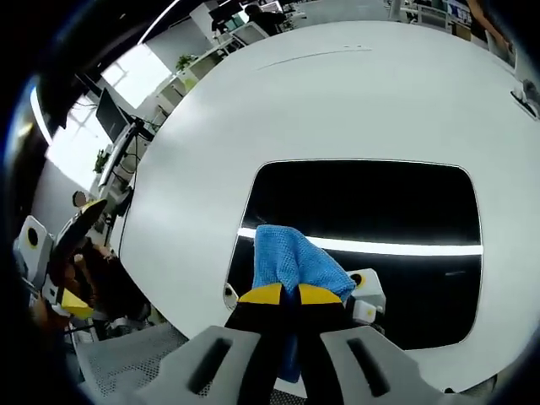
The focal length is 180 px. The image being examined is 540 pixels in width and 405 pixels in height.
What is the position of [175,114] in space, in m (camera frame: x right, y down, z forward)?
(-0.419, -0.363, 0.553)

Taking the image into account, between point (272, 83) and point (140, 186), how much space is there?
0.436 meters

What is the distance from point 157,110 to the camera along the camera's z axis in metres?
3.225

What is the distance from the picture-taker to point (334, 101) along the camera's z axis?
0.680 feet

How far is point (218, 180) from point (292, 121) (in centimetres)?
12.8

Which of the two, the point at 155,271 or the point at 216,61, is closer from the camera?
the point at 155,271

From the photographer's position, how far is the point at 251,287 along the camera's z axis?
143mm

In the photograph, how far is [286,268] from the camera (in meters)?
0.108

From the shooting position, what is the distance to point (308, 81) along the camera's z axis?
0.258m

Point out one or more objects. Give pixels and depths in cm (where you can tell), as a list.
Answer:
- mirror (363, 228)
- cloth (288, 257): 11.3 cm

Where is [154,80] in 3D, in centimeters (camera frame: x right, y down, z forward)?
(-312.9, -311.8, 276.5)

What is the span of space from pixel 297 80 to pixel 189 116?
337mm

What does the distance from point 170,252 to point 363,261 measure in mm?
239

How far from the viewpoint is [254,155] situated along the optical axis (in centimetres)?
21.8

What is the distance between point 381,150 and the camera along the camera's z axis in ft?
0.489

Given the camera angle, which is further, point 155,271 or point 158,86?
point 158,86

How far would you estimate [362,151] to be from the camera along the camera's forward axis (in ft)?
0.518

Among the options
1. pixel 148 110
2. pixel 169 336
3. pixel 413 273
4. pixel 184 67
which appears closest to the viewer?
pixel 413 273
